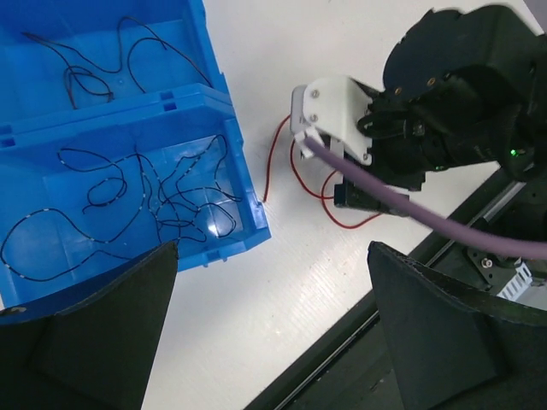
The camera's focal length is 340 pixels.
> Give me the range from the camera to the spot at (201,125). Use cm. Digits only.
35.9
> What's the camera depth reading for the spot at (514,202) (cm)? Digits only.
49.8
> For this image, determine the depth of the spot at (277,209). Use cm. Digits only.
42.9
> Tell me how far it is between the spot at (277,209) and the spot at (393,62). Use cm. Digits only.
24.9
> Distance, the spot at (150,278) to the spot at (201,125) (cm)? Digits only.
27.1
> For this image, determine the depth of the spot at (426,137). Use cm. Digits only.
25.6
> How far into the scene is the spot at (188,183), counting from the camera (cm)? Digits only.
40.3
